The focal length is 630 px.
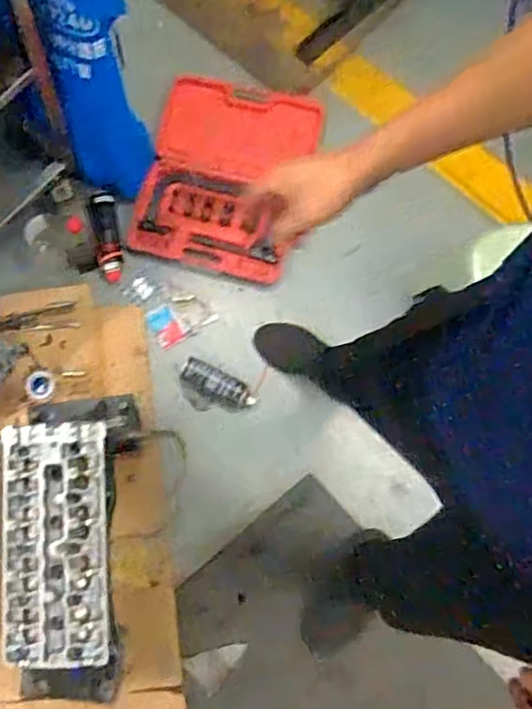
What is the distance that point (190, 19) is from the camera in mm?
1661

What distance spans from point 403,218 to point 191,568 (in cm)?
96.6

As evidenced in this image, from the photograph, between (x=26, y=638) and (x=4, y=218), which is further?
(x=4, y=218)

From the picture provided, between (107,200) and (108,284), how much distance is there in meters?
0.211

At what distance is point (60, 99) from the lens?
1.388 meters

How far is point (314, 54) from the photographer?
1.899 meters

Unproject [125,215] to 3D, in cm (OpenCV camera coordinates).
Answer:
(-37.1, -34.6, 158.5)

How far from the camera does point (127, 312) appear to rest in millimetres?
1549

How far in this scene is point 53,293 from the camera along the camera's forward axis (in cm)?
151.1

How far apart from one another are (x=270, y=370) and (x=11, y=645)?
830 millimetres

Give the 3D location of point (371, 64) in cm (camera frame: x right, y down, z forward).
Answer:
(25.2, -76.7, 184.1)

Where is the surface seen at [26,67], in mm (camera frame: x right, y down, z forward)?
(-453, -527, 1140)

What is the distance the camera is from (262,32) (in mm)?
1794

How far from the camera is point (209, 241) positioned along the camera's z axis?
1642mm

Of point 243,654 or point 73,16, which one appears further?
point 243,654

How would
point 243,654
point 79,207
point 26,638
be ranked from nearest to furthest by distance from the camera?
1. point 26,638
2. point 243,654
3. point 79,207

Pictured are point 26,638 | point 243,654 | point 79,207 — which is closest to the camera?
point 26,638

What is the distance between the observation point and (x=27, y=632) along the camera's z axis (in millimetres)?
1039

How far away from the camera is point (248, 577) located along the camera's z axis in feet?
4.658

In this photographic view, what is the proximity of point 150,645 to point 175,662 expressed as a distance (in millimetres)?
65

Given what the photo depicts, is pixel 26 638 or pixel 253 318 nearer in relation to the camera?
pixel 26 638

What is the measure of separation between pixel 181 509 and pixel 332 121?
111.8 cm

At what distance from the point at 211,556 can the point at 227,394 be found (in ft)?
1.247
